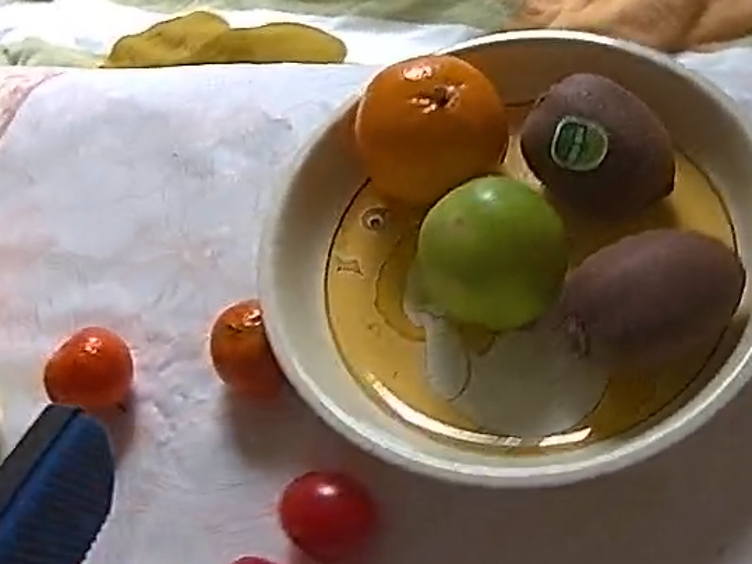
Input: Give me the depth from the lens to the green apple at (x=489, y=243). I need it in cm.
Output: 28.8cm
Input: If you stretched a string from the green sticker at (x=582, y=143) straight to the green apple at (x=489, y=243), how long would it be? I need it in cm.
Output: 5.8cm
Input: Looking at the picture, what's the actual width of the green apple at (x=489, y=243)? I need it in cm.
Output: 5.2cm
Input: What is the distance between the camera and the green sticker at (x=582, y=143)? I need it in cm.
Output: 31.7cm
